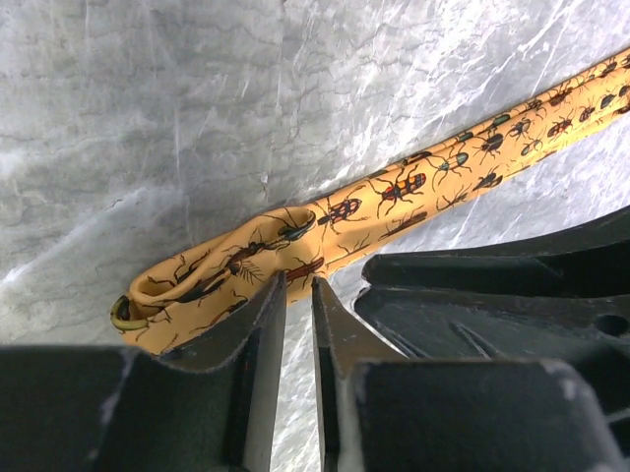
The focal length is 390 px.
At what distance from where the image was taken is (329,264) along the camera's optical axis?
18.2 cm

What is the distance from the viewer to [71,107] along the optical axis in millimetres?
106

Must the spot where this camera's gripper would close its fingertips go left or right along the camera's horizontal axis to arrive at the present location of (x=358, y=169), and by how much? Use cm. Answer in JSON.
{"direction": "right", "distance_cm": 2.7}

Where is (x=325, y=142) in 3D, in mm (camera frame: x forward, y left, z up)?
(166, -5, 41)

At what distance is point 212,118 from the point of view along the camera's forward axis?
0.132m

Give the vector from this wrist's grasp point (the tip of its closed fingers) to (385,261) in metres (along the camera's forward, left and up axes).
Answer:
(0.013, -0.036, 0.008)

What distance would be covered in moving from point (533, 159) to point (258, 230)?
0.708ft

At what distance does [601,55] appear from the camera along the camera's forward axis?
0.971 feet

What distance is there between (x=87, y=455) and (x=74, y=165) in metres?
0.106

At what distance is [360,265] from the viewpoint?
21.7 centimetres

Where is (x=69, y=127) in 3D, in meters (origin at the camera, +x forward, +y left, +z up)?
(0.108, 0.069, 0.031)

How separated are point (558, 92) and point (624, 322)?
213 millimetres

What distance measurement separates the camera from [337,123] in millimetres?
166

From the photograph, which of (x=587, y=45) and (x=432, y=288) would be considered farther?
(x=587, y=45)

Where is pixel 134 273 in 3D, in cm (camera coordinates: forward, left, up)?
(13.8, 6.4, -1.3)

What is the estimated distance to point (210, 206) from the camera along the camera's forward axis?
14.5 cm

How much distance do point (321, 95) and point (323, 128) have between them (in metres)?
0.013

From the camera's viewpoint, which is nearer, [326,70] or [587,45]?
[326,70]

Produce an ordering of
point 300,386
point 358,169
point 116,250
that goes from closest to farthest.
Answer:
point 116,250 < point 358,169 < point 300,386

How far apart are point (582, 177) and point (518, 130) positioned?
0.658 ft

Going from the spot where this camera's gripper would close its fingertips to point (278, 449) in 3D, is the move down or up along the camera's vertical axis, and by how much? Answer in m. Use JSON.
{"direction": "down", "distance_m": 0.117}

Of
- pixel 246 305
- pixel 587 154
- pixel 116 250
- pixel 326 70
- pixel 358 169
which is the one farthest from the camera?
pixel 587 154

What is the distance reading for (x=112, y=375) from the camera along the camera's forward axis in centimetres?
3.3

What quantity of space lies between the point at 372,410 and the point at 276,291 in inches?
3.74

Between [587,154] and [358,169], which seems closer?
[358,169]

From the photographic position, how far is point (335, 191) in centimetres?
18.1

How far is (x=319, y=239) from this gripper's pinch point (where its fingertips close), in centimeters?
3.0
